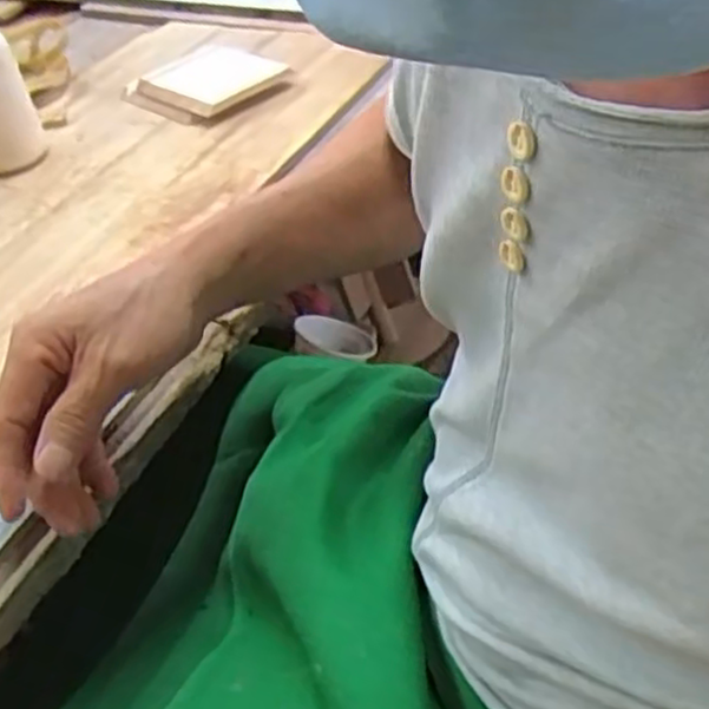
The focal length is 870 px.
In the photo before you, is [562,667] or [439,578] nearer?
[562,667]

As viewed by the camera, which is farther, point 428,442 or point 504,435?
point 428,442

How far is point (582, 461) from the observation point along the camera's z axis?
0.23m

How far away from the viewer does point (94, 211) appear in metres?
0.62

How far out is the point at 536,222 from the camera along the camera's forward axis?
0.704 feet

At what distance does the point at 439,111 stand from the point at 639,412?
0.11 meters

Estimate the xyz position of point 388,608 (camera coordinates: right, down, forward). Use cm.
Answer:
(1.5, 10.9, 36.6)

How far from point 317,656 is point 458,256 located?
0.603ft

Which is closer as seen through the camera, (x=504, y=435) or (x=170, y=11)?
(x=504, y=435)

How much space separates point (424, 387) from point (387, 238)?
0.11 meters

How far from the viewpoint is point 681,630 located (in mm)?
221

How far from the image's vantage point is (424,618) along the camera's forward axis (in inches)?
14.35

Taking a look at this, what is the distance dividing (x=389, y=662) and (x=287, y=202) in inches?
9.25

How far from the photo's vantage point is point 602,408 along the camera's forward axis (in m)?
0.22

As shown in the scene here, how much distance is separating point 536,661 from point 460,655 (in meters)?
0.05

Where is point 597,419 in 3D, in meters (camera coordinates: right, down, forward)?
(0.062, 0.017, 0.220)

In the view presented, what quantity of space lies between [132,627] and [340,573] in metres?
0.18

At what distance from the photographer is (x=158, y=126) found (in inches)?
28.40

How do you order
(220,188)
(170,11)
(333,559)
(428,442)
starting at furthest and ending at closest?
(170,11) → (220,188) → (428,442) → (333,559)

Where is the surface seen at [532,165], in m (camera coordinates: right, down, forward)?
(0.042, -0.044, 0.206)

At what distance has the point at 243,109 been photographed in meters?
0.73

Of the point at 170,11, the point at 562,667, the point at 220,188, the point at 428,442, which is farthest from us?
the point at 170,11

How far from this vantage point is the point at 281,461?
0.49 m
